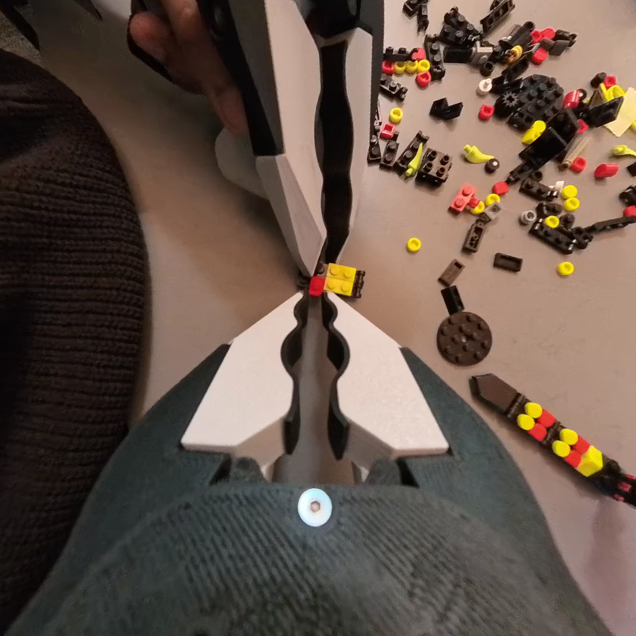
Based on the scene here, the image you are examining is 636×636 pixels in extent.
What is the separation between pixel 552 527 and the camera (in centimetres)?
15.9

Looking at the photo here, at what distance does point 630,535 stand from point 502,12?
33.0 cm

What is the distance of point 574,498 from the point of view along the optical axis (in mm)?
160

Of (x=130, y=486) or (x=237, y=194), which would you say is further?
(x=237, y=194)

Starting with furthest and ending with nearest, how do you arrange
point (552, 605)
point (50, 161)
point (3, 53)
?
1. point (3, 53)
2. point (50, 161)
3. point (552, 605)

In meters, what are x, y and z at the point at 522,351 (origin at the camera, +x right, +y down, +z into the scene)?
(0.124, 0.020, 0.167)

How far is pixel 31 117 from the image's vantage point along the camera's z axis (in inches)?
5.37

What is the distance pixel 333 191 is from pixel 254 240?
0.184 ft

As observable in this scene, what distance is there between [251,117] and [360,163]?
0.200 ft

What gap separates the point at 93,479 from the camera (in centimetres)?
13.9

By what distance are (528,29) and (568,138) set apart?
0.08 m

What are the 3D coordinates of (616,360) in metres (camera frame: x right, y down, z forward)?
(0.181, 0.026, 0.169)

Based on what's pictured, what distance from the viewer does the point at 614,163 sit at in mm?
179

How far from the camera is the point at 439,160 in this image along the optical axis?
16.8 cm

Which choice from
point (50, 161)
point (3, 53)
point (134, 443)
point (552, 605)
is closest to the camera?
point (552, 605)

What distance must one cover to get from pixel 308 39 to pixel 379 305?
12.1cm

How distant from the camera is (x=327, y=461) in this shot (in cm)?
15.7

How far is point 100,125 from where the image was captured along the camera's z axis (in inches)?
6.26

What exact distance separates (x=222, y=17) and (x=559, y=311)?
0.703 ft

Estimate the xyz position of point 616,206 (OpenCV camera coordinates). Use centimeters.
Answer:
(19.1, -7.2, 17.7)

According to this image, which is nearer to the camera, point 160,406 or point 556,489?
point 160,406

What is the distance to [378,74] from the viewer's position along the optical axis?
5.15 inches

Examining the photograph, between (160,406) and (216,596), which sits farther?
(160,406)
